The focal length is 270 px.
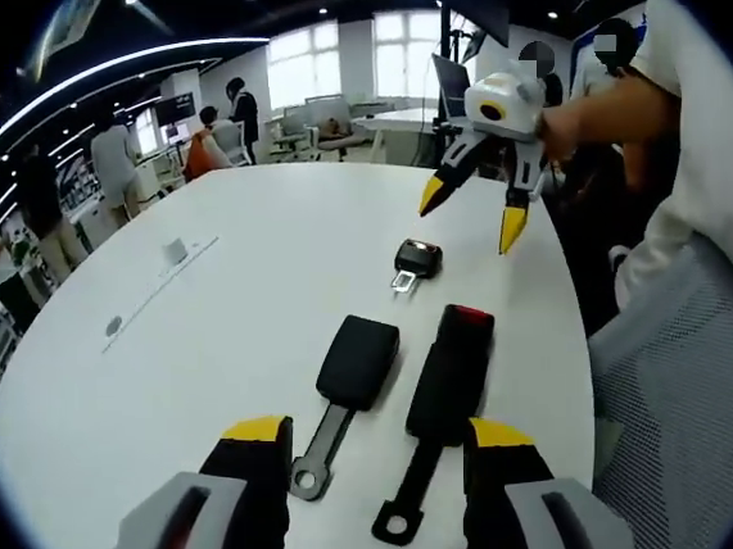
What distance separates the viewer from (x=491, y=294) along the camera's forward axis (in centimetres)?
28.7

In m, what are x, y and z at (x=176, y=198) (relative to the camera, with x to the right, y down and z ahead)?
(-0.620, -0.260, 0.708)

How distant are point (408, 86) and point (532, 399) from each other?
4.668 meters

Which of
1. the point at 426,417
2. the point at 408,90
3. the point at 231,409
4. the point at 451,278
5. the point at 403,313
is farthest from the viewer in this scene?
the point at 408,90

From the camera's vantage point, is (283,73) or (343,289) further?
(283,73)

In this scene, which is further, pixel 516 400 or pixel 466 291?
pixel 466 291

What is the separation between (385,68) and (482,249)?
4.589 meters

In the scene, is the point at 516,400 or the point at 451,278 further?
the point at 451,278

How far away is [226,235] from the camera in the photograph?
436mm

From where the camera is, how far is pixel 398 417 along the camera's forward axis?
0.609ft

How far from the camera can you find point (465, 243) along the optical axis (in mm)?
370

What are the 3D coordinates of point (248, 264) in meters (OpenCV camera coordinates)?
(-0.165, -0.015, 0.356)

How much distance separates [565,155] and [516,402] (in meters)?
0.286

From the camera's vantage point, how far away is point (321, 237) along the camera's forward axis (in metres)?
0.399

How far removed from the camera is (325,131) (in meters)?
2.574

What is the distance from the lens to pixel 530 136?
22.1 cm

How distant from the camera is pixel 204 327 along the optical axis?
26.6 cm

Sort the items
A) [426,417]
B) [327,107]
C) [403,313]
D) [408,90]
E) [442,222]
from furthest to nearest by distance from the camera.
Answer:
[408,90]
[327,107]
[442,222]
[403,313]
[426,417]

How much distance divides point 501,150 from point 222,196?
638 mm

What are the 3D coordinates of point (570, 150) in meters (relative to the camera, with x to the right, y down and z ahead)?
(0.244, -0.156, 0.236)

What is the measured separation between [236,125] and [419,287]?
123.96 inches

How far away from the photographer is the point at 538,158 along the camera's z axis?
0.226 m

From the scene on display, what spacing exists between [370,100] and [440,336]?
15.523 feet
